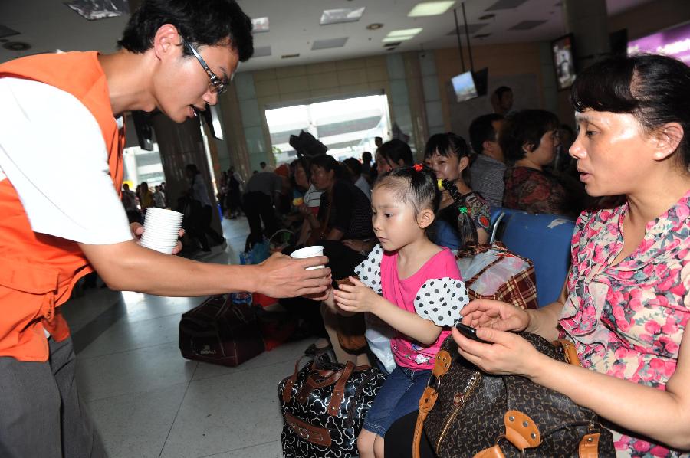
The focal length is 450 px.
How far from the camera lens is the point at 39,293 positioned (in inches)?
46.9

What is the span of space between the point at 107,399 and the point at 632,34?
1883cm

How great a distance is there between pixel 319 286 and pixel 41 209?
0.86m

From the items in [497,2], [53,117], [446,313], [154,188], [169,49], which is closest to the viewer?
[53,117]

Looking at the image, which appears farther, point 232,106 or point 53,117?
point 232,106

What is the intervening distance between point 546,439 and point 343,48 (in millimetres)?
15059

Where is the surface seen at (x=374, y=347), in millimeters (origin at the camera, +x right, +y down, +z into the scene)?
(143, 573, 2180)

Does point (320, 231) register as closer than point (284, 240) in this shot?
Yes

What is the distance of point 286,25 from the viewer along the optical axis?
1109cm

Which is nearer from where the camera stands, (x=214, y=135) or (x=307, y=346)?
(x=307, y=346)

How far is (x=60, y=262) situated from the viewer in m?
1.25

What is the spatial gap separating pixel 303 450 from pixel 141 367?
7.53ft

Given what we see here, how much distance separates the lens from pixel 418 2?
11.0 metres

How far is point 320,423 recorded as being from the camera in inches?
81.7

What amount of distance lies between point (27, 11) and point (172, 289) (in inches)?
365

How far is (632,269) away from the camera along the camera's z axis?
122cm

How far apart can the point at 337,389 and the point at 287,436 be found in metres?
0.46

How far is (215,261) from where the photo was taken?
8.15 meters

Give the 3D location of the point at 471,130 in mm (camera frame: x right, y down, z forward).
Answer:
(1264, -981, 4484)

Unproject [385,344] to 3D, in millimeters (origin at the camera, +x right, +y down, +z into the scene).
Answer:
(192, 550, 2146)

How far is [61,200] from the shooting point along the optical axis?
3.64ft

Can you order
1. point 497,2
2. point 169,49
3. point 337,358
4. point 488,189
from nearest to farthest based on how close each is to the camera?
point 169,49
point 337,358
point 488,189
point 497,2

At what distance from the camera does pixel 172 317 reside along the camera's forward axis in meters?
5.15
